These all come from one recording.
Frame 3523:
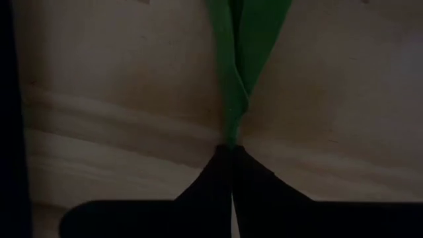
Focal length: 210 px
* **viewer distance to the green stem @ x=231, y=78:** 3.8 inches.
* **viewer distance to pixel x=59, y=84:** 3.9 inches.
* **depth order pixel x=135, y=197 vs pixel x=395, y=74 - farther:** Pixel x=135, y=197.
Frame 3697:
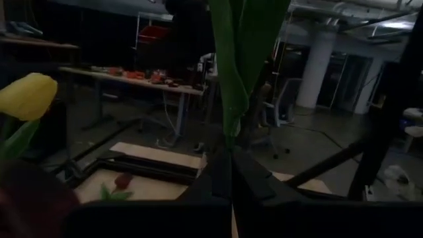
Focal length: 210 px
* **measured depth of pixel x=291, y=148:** 137.3 inches.
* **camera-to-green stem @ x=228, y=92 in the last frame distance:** 3.9 inches.
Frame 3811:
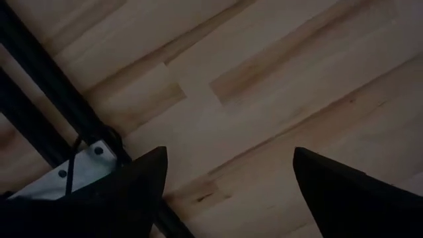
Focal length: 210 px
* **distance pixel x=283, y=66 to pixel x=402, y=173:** 8.2 inches.
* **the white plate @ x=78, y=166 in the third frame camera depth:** 9.7 inches.
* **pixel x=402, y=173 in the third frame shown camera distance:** 10.5 inches.
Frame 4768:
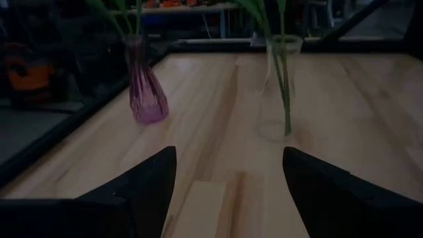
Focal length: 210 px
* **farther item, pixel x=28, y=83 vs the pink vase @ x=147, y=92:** Pixel x=28, y=83.
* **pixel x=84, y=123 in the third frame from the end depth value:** 118.7 inches.
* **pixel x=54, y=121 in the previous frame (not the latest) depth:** 10.0 inches.
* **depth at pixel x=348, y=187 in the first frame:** 4.7 inches.
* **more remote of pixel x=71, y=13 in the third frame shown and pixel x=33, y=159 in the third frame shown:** Pixel x=33, y=159 in the third frame shown.
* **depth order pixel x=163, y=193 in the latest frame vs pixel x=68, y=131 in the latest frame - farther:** Pixel x=68, y=131 in the latest frame.
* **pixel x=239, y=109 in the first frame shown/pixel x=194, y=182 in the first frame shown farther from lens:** Pixel x=239, y=109 in the first frame shown.
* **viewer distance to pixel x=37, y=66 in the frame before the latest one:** 8.9 inches.
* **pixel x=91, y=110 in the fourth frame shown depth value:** 17.3 inches.
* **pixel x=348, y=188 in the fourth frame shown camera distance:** 2.5 inches.
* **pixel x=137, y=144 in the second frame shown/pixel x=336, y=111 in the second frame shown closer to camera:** Pixel x=137, y=144 in the second frame shown.
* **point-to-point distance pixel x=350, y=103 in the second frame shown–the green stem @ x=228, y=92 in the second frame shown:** 243.5 inches.
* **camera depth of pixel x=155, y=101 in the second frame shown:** 136.2 inches.
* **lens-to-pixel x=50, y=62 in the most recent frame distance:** 96.3 inches.
